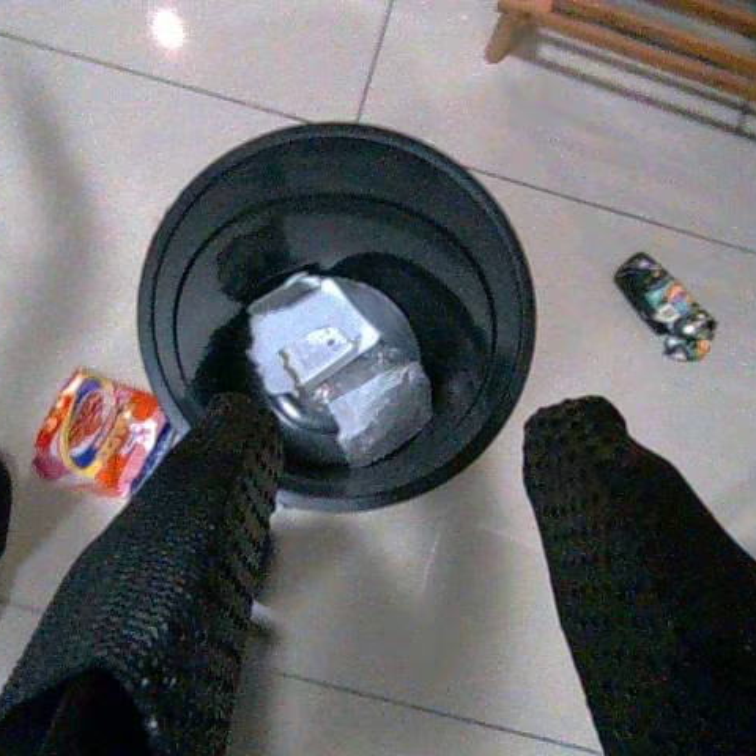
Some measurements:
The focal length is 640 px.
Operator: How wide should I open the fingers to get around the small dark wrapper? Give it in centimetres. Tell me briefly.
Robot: I'd estimate 5.3 cm.
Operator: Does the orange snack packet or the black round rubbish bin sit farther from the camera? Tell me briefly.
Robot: Probably the orange snack packet.
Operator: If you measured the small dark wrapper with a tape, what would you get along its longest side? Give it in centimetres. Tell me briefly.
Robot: I'd put the small dark wrapper at 12.7 cm.
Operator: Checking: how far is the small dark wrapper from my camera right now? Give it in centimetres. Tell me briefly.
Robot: Depth: 65.9 cm.
